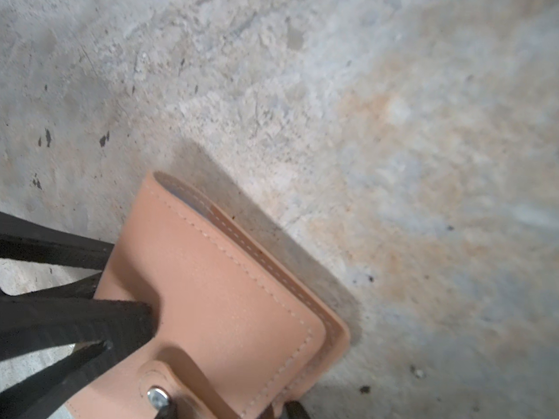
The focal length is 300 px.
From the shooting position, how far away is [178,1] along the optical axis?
10.9cm

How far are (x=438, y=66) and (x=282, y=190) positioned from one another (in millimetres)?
45

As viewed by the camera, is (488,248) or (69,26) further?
(69,26)

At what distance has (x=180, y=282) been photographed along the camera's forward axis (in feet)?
0.30

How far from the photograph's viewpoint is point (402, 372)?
0.08 metres

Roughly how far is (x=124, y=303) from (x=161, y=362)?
2.2cm

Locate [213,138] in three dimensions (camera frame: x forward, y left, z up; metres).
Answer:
(0.104, 0.024, 0.022)

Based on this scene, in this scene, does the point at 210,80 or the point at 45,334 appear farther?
the point at 210,80

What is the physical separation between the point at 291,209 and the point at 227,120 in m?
0.04

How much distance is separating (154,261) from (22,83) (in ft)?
0.47

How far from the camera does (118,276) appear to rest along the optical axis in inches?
3.90

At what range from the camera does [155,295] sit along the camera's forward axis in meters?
0.09

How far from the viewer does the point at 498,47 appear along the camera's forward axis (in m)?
0.08

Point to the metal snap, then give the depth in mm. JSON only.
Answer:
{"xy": [158, 396], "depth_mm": 85}

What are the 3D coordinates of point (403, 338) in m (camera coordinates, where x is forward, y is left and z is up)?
(0.081, -0.031, -0.032)

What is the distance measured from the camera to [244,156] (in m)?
0.10

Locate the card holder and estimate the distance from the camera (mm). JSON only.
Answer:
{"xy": [223, 303], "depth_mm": 86}

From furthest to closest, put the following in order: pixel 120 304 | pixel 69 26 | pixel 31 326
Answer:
pixel 69 26
pixel 120 304
pixel 31 326

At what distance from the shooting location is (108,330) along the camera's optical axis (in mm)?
80
